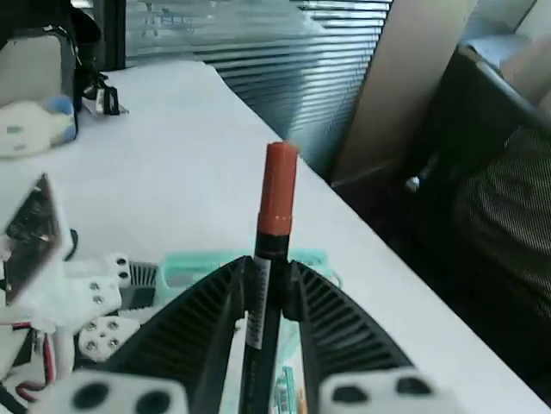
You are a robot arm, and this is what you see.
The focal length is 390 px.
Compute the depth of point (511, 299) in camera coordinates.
79.3 cm

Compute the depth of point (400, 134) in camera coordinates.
150.0 cm

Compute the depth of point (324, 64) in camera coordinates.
108.2 cm

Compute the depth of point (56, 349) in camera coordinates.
18.4 cm

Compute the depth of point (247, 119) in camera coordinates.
72.4 cm

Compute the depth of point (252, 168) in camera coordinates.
63.8 cm

